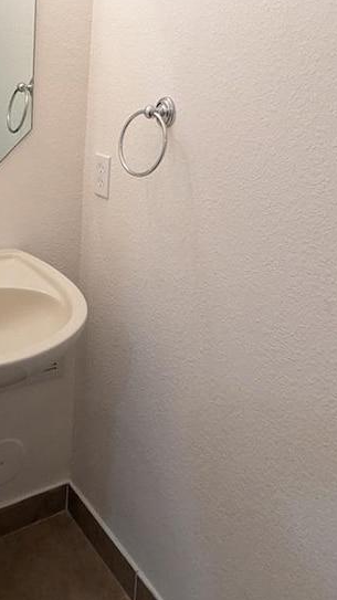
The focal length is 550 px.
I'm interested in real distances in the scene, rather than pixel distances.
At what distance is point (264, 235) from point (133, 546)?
970 mm

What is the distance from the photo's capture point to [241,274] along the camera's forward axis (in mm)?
1055

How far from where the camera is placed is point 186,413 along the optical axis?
4.20 ft

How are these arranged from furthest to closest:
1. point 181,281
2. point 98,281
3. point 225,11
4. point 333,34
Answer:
point 98,281 → point 181,281 → point 225,11 → point 333,34

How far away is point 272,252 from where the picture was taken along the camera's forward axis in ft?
3.22

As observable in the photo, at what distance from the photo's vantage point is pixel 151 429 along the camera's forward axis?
55.3 inches

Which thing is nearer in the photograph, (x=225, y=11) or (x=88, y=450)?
(x=225, y=11)

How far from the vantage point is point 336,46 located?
2.56ft

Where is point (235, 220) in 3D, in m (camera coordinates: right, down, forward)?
(0.13, -0.15, 1.03)

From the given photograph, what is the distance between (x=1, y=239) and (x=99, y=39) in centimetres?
58

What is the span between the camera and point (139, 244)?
4.28 ft

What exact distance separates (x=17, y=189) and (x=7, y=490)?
88 centimetres

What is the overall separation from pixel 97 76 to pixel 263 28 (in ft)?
1.89

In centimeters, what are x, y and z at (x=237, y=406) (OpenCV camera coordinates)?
(13, 19, 115)

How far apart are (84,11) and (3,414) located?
1.12m

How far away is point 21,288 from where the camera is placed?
1285 millimetres

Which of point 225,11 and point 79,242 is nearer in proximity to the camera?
point 225,11

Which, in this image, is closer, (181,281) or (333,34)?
(333,34)

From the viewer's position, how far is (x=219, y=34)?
3.13ft

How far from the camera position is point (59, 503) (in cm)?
183

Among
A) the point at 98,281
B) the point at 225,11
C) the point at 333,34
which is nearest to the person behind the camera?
the point at 333,34

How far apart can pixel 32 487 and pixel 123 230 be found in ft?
2.86

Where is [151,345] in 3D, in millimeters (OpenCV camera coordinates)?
(-41, 94, 1342)
